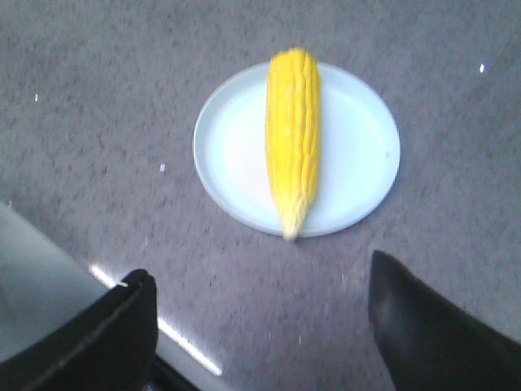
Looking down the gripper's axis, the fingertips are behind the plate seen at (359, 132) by 28.0cm.
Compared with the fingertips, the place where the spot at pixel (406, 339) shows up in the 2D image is lower.
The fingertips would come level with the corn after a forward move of 22.2cm.
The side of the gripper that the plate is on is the right.
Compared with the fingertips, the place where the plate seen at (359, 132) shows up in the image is higher.
